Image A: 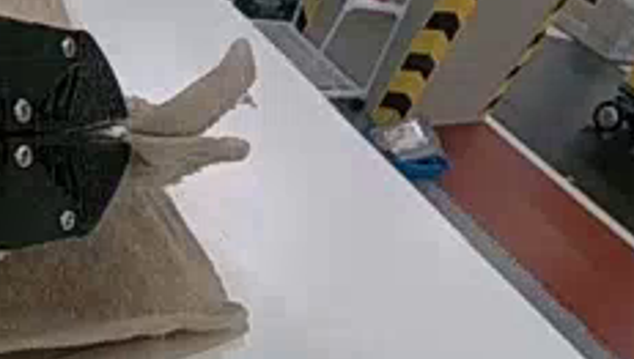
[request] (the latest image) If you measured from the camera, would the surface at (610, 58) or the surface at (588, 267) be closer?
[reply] surface at (588, 267)
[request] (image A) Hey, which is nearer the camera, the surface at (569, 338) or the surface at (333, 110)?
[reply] surface at (333, 110)
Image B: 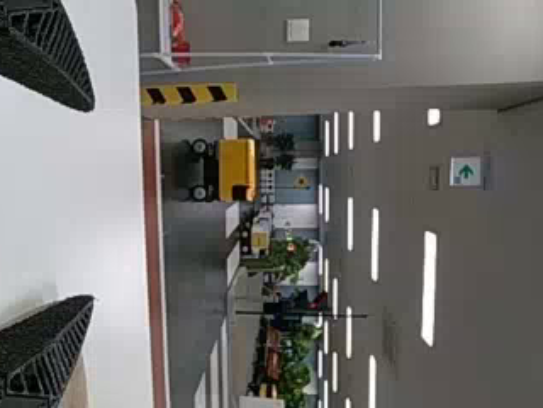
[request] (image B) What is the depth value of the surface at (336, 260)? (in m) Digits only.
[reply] 9.29
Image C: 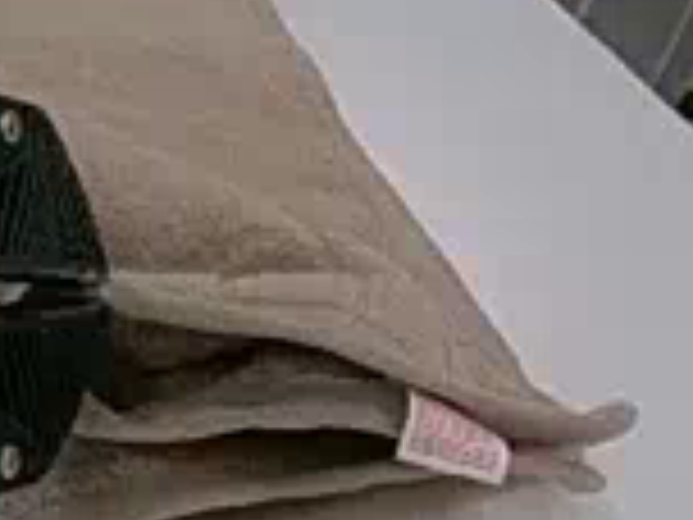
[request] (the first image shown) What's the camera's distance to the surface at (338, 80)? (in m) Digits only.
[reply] 2.43
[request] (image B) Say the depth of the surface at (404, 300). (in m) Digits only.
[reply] 5.27
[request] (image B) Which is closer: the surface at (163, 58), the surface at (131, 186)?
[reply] surface at (131, 186)
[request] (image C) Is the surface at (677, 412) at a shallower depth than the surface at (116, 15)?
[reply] Yes.
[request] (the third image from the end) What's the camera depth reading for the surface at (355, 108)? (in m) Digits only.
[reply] 2.46
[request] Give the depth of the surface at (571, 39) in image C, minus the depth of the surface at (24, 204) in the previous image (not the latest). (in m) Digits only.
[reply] 0.18
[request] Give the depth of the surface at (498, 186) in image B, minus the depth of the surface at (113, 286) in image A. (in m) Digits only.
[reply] 2.73
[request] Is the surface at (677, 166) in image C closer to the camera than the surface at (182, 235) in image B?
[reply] Yes.
